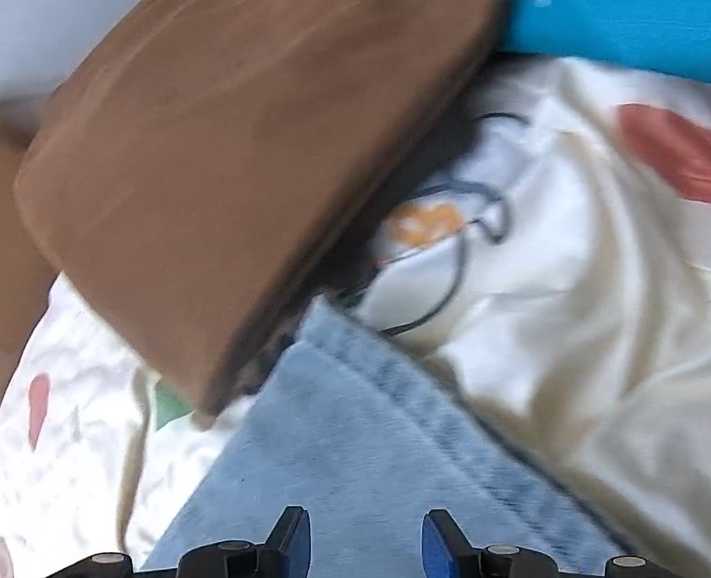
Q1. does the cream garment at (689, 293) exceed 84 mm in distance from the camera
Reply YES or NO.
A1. YES

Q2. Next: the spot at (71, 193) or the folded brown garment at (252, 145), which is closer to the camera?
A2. It's the folded brown garment at (252, 145).

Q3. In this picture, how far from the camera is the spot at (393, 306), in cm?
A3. Depth: 28.2 cm.

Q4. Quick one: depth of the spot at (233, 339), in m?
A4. It's roughly 0.292 m from the lens.

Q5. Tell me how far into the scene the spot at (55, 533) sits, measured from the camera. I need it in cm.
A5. Roughly 40.7 cm from the viewpoint.

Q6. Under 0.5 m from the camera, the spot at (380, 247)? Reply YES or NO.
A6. YES

